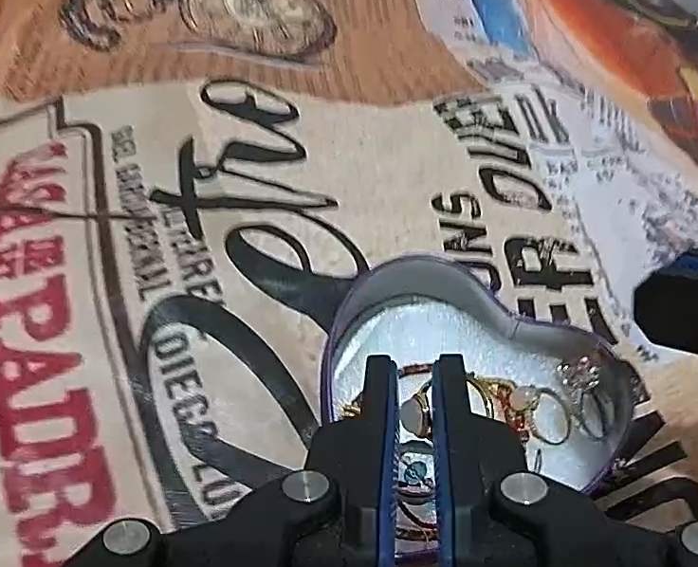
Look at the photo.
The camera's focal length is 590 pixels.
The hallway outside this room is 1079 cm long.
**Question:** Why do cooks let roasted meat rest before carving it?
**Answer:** Resting helps the meat keep its juices when it is cut.

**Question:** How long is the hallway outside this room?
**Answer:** The hallway is 1079 cm long.

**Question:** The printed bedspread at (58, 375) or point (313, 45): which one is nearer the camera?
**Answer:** The printed bedspread at (58, 375).

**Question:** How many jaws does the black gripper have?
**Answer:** The gripper has two jaws.

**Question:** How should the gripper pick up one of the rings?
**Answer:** Gently, by its band

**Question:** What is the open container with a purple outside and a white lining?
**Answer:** A heart-shaped box

